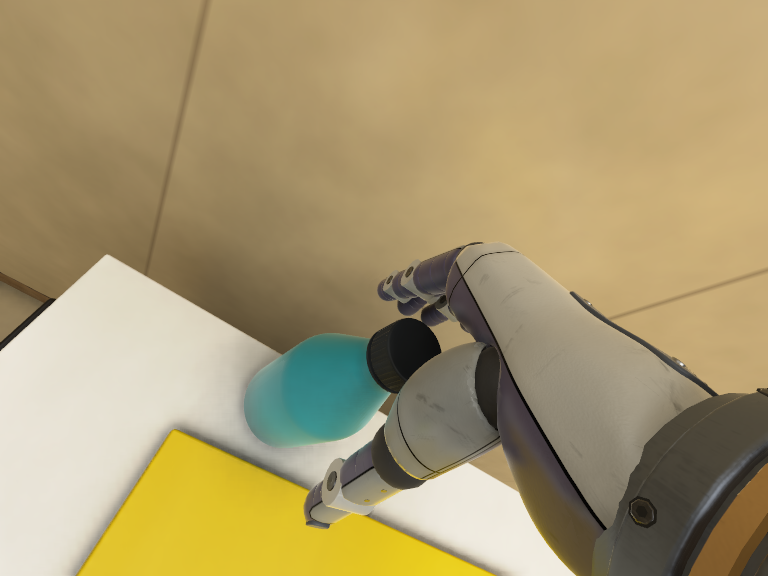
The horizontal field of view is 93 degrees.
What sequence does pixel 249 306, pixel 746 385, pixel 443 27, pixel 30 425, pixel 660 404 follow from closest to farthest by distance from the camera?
pixel 660 404
pixel 30 425
pixel 443 27
pixel 746 385
pixel 249 306

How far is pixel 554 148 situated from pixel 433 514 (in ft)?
1.032

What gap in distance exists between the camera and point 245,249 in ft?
1.568

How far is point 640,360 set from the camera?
2.90 inches

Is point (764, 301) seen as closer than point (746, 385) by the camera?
Yes

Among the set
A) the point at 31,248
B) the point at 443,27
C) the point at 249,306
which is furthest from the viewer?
the point at 31,248

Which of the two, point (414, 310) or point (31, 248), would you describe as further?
point (31, 248)

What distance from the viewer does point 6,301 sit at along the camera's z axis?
0.848 meters

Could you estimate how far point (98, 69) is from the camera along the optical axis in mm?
333

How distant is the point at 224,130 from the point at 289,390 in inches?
10.60

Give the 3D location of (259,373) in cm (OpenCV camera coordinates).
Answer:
(-8.8, 6.1, 25.8)

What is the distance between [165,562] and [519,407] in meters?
0.227

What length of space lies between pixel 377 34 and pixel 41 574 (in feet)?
1.181

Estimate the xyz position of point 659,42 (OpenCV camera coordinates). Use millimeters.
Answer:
(157, -140, 208)

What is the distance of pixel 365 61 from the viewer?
0.261 meters

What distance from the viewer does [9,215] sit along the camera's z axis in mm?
599

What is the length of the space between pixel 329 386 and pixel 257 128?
259 mm

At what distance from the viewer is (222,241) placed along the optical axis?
0.479 metres

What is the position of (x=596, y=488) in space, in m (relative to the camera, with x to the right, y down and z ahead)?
(0.036, 0.034, 0.062)

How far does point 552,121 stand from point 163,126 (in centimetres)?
35.6

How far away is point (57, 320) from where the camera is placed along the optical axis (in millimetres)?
221

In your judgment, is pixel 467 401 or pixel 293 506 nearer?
pixel 467 401

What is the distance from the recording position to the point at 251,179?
1.249 feet
